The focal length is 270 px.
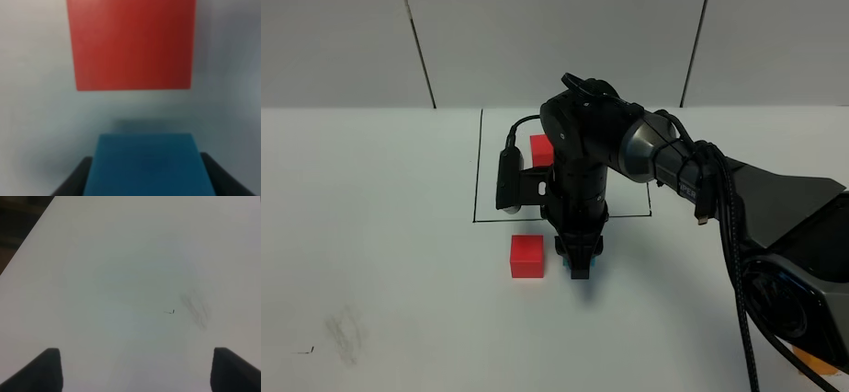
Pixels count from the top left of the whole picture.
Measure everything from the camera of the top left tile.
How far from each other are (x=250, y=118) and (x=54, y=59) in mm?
108

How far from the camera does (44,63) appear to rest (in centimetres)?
13.4

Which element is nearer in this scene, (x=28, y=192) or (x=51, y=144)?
(x=28, y=192)

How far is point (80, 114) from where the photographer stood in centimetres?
14.4

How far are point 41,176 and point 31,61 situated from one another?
57 millimetres

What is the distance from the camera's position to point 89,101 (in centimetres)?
14.2

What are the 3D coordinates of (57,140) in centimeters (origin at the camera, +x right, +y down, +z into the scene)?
(-4.0, 2.3, 14.8)

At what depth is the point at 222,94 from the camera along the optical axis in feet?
0.47

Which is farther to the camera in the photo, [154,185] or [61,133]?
[61,133]

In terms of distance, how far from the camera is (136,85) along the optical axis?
109 millimetres

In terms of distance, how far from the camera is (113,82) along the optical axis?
0.355 ft

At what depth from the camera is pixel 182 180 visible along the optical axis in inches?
3.76

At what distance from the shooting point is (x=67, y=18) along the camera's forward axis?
0.13 metres

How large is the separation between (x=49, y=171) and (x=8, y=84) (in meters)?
0.05

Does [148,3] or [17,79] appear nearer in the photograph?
[148,3]

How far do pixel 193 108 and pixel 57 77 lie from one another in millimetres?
73

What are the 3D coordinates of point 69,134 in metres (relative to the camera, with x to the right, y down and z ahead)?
(-0.033, 0.020, 0.148)
